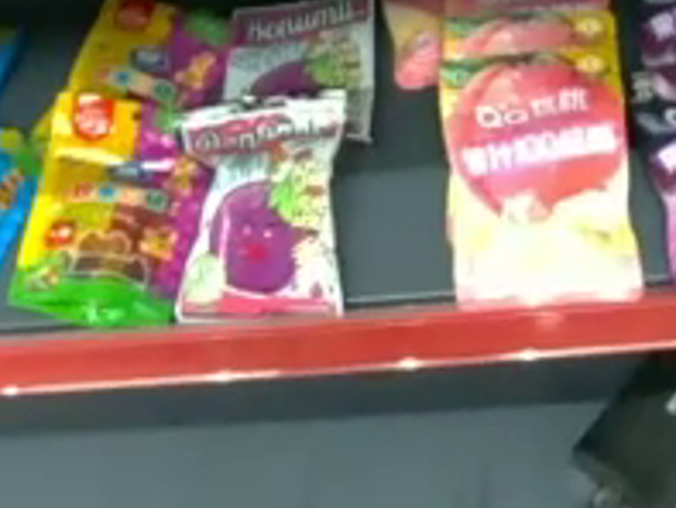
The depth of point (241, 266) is 27.7 inches.
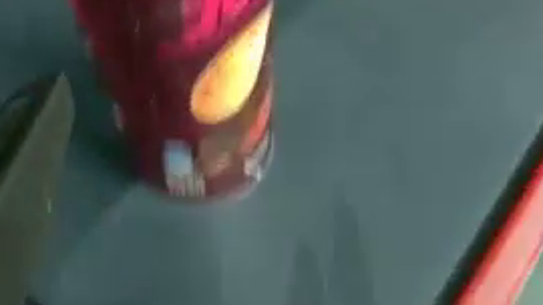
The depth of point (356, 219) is 11.6 inches.
